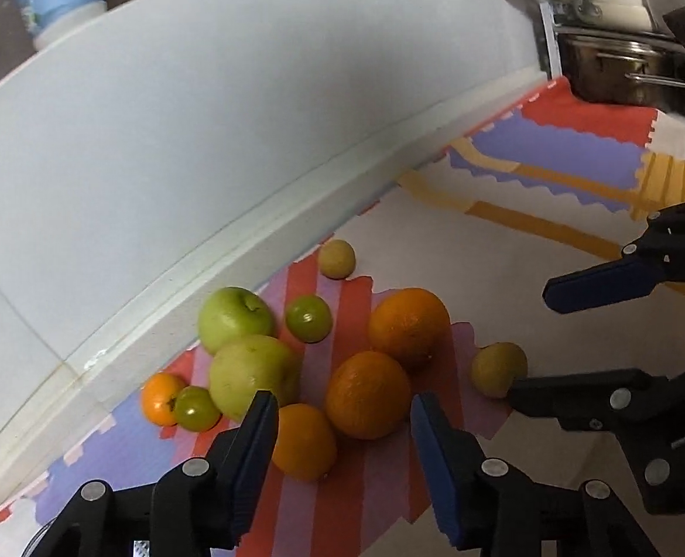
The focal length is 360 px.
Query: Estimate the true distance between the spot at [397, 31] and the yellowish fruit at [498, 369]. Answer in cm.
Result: Roughly 31.1 cm.
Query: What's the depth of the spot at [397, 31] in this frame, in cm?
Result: Roughly 28.4 cm.
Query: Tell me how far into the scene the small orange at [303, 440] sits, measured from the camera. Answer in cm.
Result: Roughly 14.5 cm.
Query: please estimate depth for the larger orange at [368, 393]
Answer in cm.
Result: Roughly 14.8 cm.
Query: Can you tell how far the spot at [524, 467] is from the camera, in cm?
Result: Roughly 12.6 cm.
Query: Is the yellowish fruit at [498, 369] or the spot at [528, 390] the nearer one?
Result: The spot at [528, 390].
